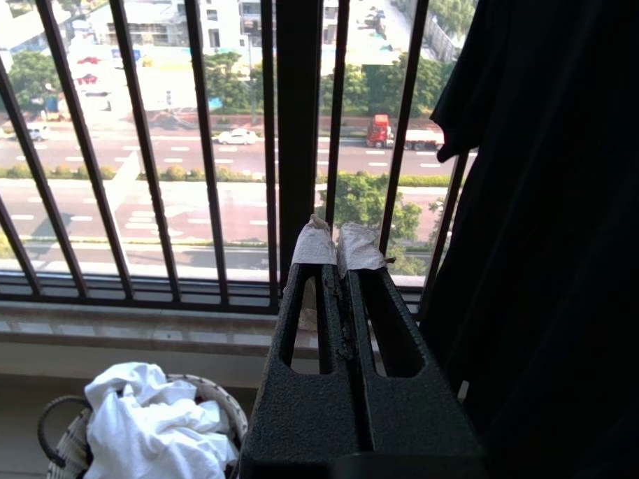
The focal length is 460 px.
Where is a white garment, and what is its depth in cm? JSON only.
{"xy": [162, 446], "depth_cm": 83.1}
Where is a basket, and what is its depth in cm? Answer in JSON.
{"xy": [68, 456], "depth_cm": 92.2}
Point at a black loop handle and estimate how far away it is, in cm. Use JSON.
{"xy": [66, 399], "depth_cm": 92.8}
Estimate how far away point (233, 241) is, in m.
1.158
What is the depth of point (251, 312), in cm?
122.7
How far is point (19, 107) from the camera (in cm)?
92.6
